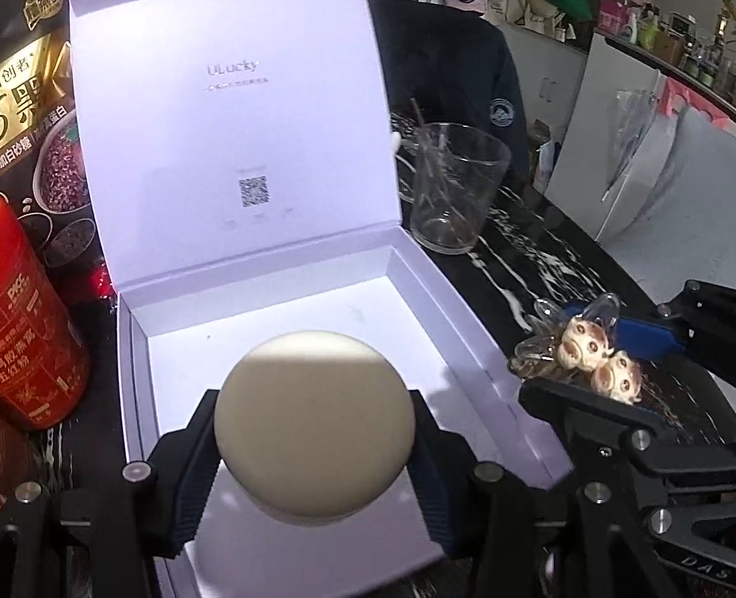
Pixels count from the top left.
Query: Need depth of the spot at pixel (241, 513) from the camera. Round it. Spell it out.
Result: twenty centimetres
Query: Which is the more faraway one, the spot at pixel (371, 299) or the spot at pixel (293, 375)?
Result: the spot at pixel (371, 299)
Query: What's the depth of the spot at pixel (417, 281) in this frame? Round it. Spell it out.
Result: thirty centimetres
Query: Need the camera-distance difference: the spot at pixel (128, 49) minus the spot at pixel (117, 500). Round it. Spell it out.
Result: twelve centimetres
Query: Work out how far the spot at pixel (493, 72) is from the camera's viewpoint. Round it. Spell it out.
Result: fifty-seven centimetres
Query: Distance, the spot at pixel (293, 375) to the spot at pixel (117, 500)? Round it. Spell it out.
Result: five centimetres
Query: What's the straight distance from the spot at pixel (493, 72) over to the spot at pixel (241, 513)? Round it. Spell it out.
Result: seventy-one centimetres
